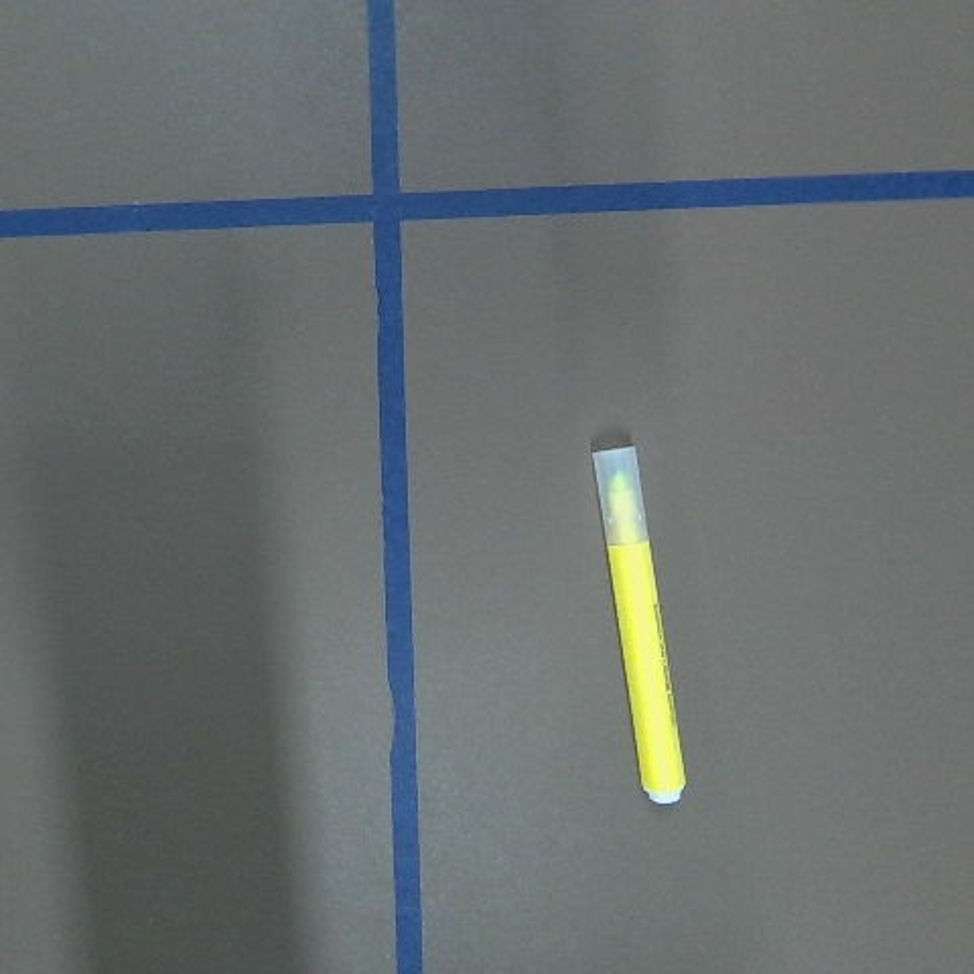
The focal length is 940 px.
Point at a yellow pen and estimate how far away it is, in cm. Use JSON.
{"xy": [617, 465], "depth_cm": 34.6}
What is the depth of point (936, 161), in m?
0.346
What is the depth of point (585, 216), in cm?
35.0
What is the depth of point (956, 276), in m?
0.348
